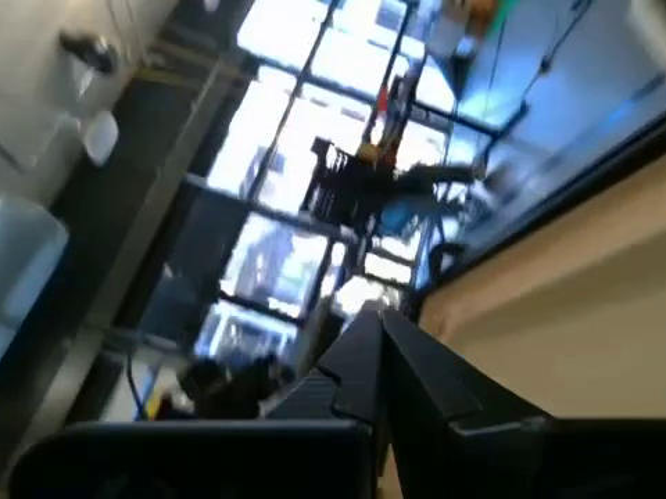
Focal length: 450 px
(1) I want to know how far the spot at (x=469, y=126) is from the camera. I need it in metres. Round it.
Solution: I'd estimate 3.5 m.
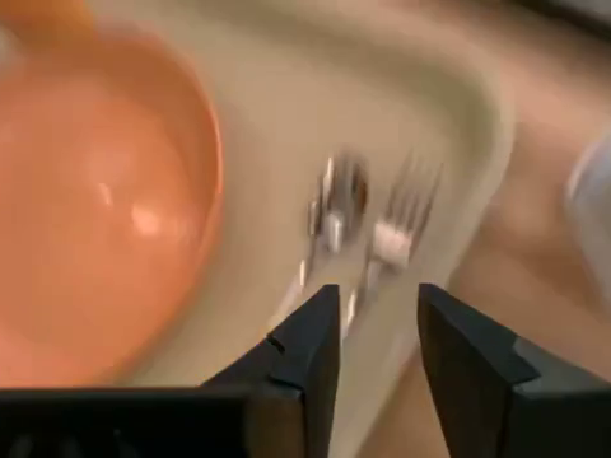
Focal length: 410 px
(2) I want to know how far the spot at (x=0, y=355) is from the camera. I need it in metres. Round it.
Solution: I'd estimate 0.3 m.
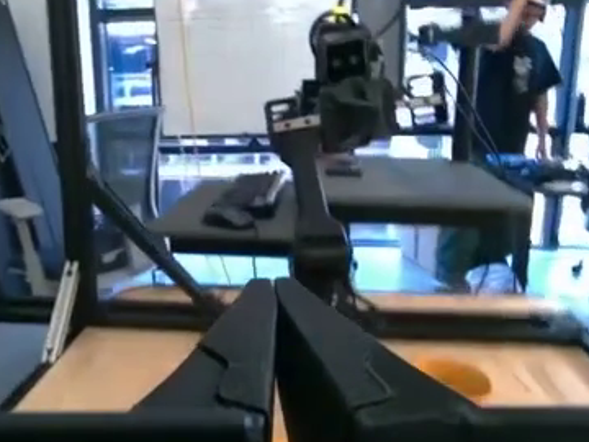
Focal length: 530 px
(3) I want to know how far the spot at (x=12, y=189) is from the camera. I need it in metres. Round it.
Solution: I'd estimate 2.8 m.
